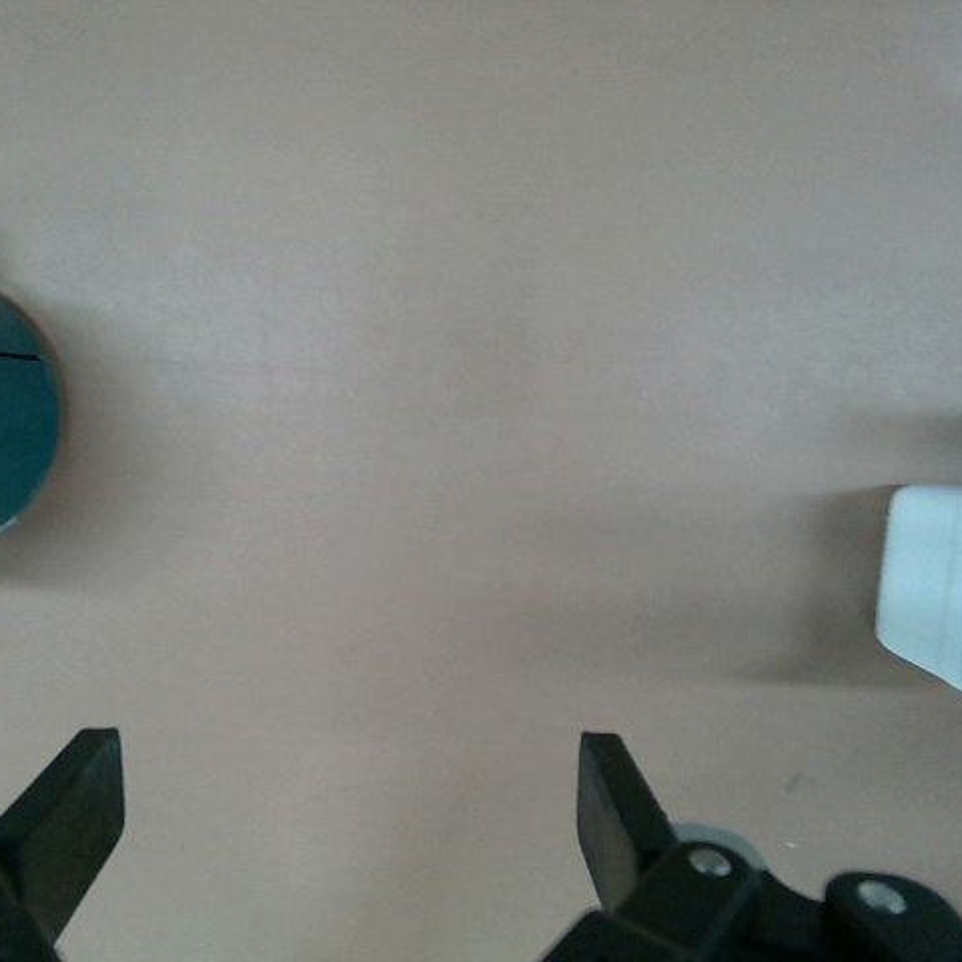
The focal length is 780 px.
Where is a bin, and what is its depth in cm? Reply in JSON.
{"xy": [946, 602], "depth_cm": 55.6}
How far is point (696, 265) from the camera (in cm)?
62.8
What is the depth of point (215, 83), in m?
0.623
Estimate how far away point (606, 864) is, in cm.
12.8
